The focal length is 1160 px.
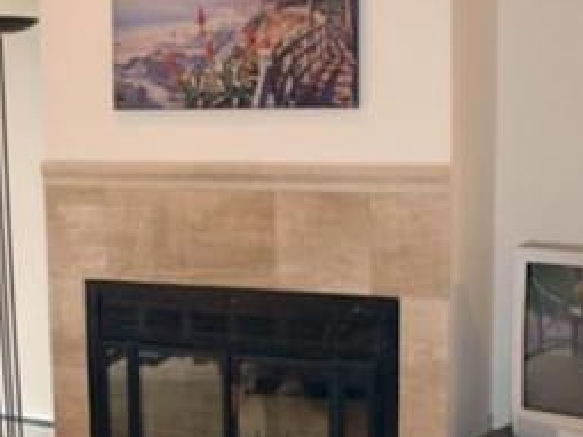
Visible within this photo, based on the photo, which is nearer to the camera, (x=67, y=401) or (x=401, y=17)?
(x=401, y=17)

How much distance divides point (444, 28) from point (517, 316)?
688mm

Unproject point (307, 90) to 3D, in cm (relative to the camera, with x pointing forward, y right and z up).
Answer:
(282, 4, 31)

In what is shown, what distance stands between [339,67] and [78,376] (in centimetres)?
114

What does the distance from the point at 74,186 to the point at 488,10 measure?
1.19 meters

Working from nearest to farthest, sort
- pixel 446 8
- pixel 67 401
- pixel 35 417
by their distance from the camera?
pixel 446 8
pixel 67 401
pixel 35 417

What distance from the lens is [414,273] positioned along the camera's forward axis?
2795 mm

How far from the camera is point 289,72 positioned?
283cm

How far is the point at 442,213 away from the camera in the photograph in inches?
109

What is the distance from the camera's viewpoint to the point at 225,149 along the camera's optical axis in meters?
2.95

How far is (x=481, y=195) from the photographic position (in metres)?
3.06

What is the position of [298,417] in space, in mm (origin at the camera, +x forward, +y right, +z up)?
(2948, 18, -511)

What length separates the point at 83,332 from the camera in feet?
10.4

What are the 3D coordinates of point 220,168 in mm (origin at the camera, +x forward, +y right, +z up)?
(2956, -179, 127)

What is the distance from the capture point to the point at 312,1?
2.78m

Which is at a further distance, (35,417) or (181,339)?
(35,417)

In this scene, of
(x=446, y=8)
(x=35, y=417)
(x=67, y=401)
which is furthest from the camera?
(x=35, y=417)

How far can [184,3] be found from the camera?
2.91 m

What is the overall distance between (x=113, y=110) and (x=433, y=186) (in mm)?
883

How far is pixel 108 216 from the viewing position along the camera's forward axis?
311cm

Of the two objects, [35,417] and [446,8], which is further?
[35,417]

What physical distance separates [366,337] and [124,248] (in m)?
0.71

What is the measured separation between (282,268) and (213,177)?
0.29 m
